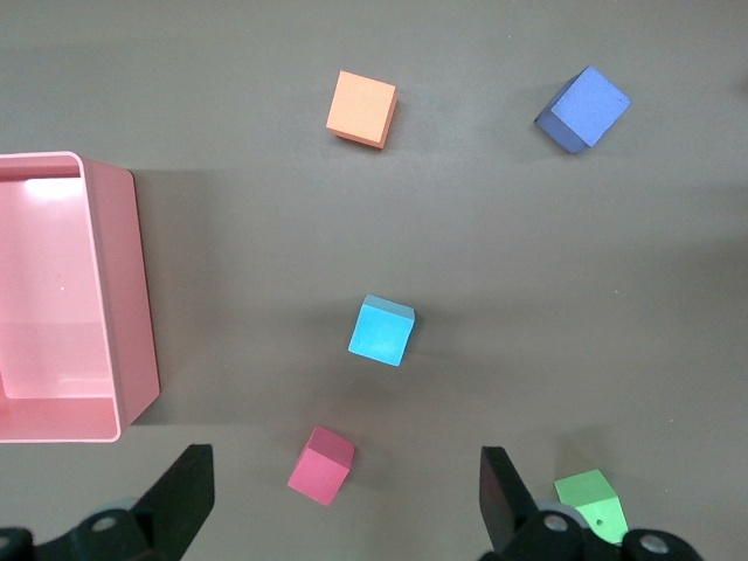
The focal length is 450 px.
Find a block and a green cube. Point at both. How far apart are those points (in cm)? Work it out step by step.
Block: pixel (588, 104), depth ≈ 46.0 cm
Green cube: pixel (586, 491), depth ≈ 55.9 cm
Offset in the image plane ≈ 44.4 cm
Depth offset = 55.9 - 46.0 = 9.9 cm
Straight-line distance = √(offset in the image plane² + depth offset²) = √(44.4² + 9.9²) = 45.5 cm
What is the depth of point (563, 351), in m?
0.564
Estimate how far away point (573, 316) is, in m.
0.557
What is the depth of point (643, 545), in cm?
9.5
